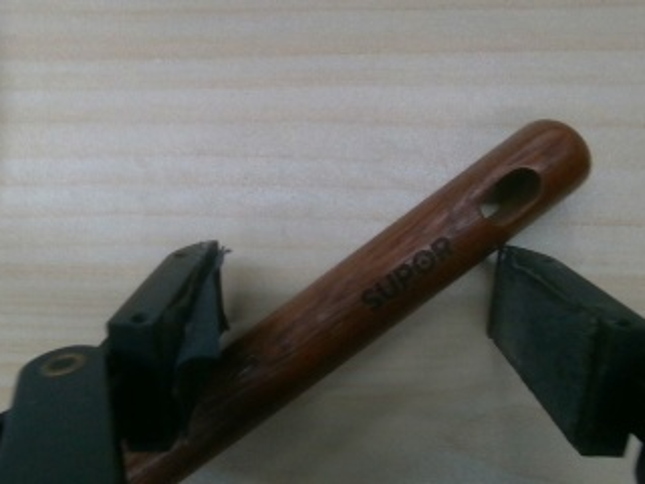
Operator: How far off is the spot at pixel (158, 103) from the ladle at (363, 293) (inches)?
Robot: The 3D distance between the ladle at (363, 293) and the spot at pixel (158, 103) comes to 3.0 inches.
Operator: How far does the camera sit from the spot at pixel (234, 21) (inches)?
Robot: The distance from the camera to the spot at pixel (234, 21) is 4.7 inches.
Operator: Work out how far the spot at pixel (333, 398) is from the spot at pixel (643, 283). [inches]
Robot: The vector from the spot at pixel (333, 398) to the spot at pixel (643, 283) has a length of 3.4 inches.
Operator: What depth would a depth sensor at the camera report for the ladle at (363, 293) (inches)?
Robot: The ladle at (363, 293) sits 3.4 inches from the camera.
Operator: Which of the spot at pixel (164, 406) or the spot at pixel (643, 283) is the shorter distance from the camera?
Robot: Measured from the camera, the closer of the spot at pixel (164, 406) and the spot at pixel (643, 283) is the spot at pixel (164, 406).
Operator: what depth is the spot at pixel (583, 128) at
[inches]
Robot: The camera sees the spot at pixel (583, 128) at a depth of 4.7 inches.
